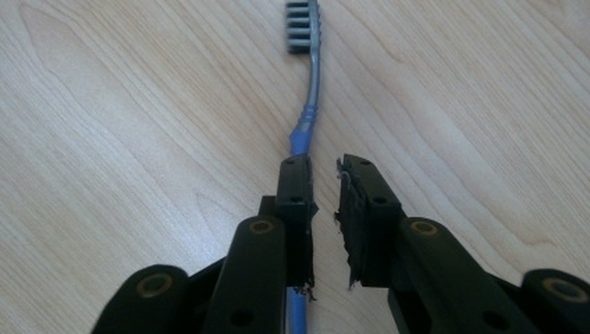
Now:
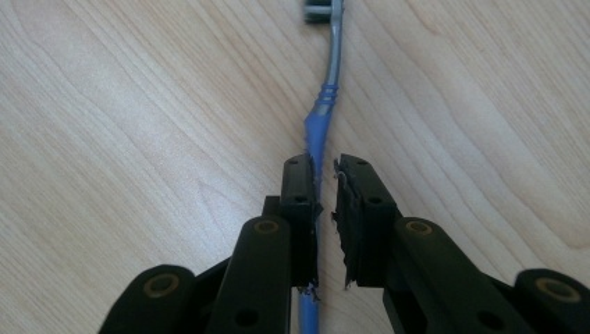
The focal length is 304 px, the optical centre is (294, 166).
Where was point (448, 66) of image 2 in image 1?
[412, 88]
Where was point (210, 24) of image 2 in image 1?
[206, 54]
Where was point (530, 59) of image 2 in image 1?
[480, 82]
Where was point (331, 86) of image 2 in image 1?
[312, 106]
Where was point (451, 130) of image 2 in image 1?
[417, 142]
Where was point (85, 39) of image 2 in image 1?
[95, 68]
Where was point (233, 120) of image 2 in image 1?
[226, 137]
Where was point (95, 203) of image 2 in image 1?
[99, 214]
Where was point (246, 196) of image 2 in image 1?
[239, 205]
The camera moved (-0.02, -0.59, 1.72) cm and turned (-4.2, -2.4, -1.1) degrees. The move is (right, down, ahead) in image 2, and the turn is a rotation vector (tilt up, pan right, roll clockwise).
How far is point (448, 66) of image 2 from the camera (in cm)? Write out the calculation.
Match in image 1: (412, 88)
Lens distortion: small
With the camera's turn undone = (412, 88) rotated by (4.2, 2.4, 1.1) degrees = (431, 65)
Parallax in x = 431 − 448 = -17 px
Pixels from centre = 431 − 294 = 137 px
Depth = (focal length × move right − pixels from centre × move ahead) ÷ parallax = (304 × (-0.02) − 137 × 1.72) ÷ (-17) = (-6.08 − 235.64) ÷ (-17) = -241.72 ÷ (-17) = 14.2 cm
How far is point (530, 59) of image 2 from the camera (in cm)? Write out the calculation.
Match in image 1: (480, 82)
Lens distortion: small
With the camera's turn undone = (480, 82) rotated by (4.2, 2.4, 1.1) degrees = (505, 59)
Parallax in x = 505 − 530 = -25 px
Pixels from centre = 505 − 294 = 211 px
Depth = (focal length × move right − pixels from centre × move ahead) ÷ parallax = (304 × (-0.02) − 211 × 1.72) ÷ (-25) = (-6.08 − 362.92) ÷ (-25) = -369 ÷ (-25) = 14.8 cm
